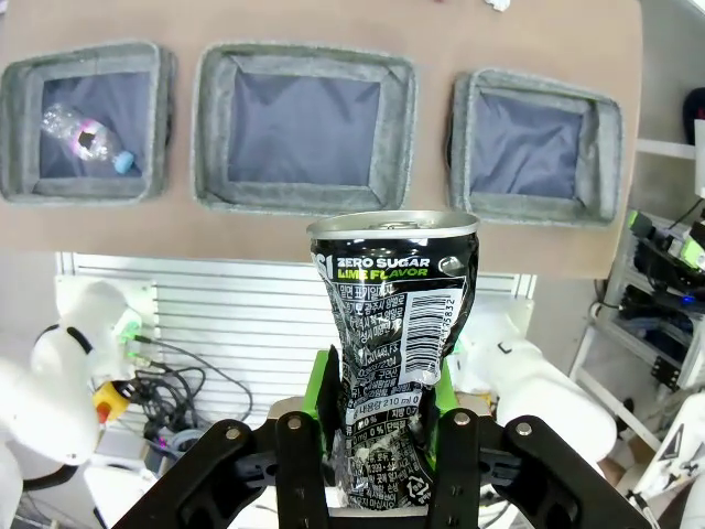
Comparing how far the spot at pixel [54, 295] and the can at [392, 342] are from the camera, the farther is the spot at pixel [54, 295].
The depth of the spot at pixel [670, 129] is 59.7 inches.
The vector from the can at [392, 342] to the spot at pixel [118, 470] has a length of 39.3 inches.
The z-distance from the camera to the spot at pixel [338, 250] is 4.2 inches.
Looking through the camera, the spot at pixel [118, 470] is about 30.2 inches away.
